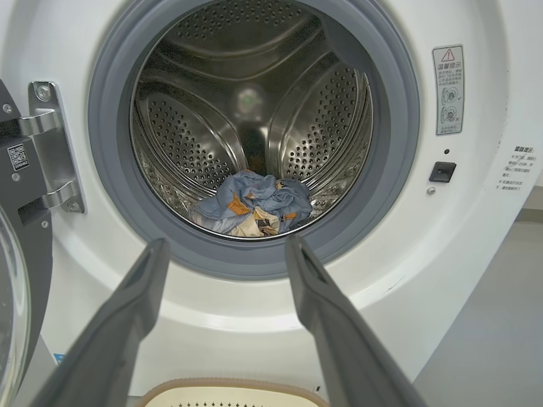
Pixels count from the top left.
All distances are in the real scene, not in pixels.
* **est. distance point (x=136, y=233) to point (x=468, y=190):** 35.2 centimetres
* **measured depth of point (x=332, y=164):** 63.3 centimetres
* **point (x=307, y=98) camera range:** 57.1 centimetres
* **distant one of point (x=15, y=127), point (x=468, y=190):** point (x=468, y=190)
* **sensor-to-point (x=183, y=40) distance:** 47.7 centimetres
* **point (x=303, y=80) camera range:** 55.1 centimetres
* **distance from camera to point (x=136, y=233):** 32.0 centimetres
